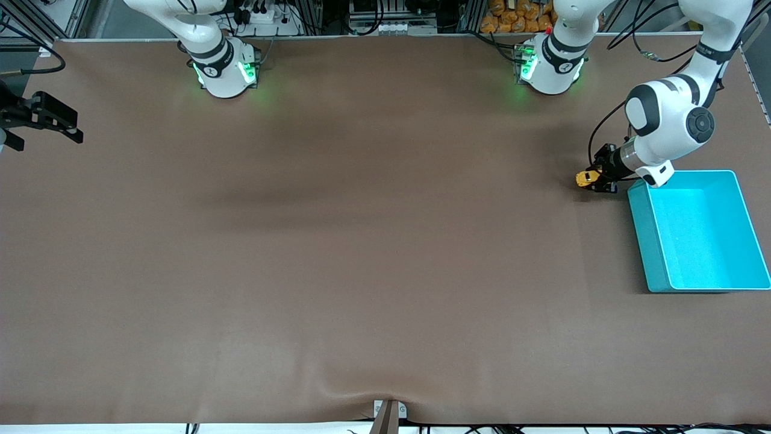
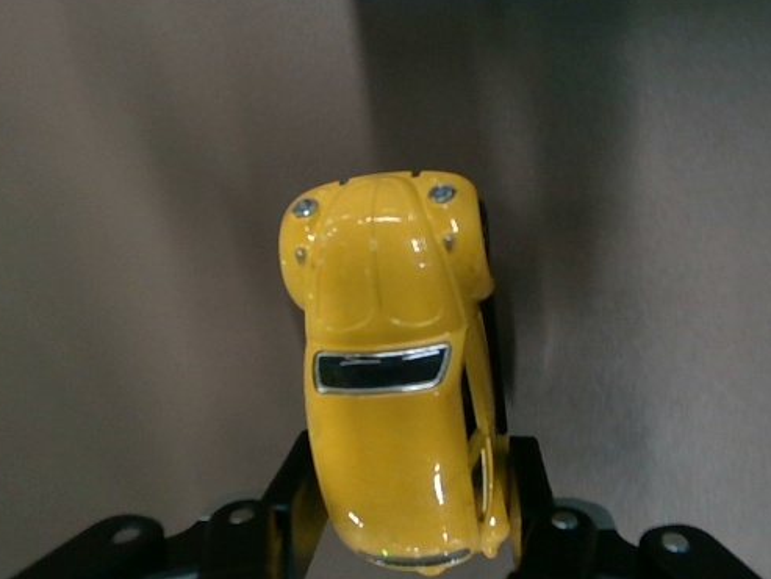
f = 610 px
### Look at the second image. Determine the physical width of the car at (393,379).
Roughly 4.1 centimetres

